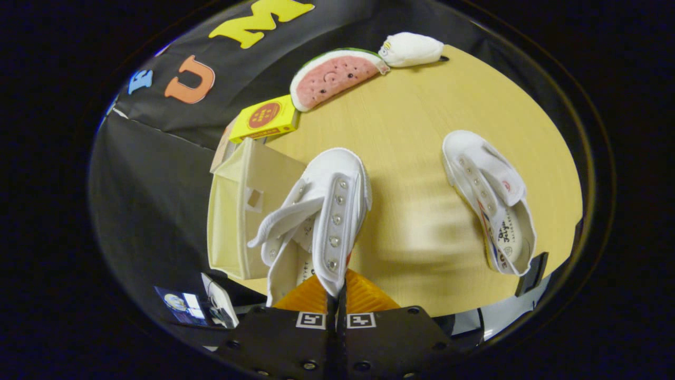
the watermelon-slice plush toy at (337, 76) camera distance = 34.5 cm.
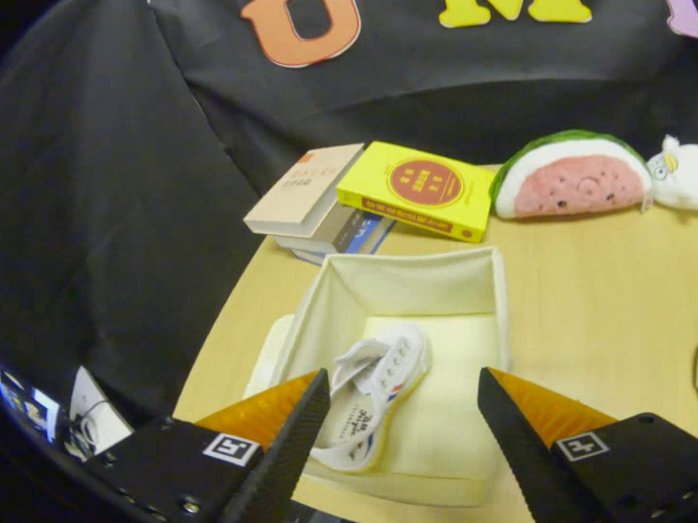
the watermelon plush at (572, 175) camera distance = 37.2 cm.
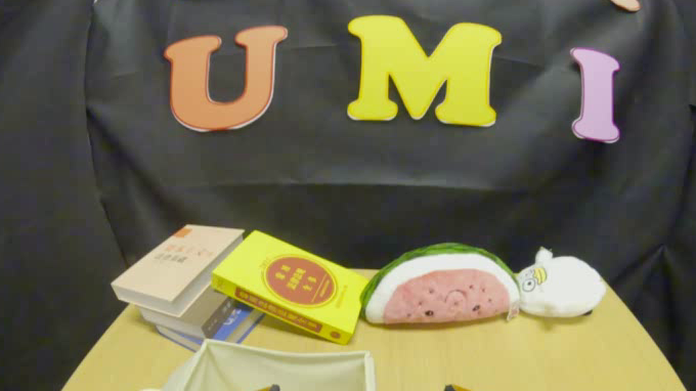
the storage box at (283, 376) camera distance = 30.7 cm.
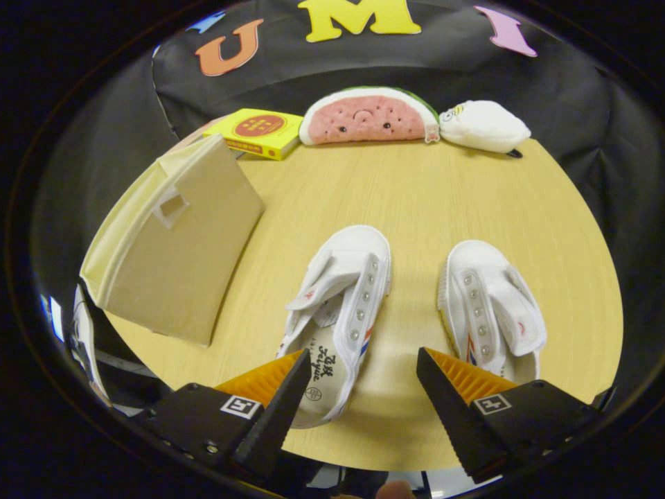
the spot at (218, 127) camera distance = 46.0 cm.
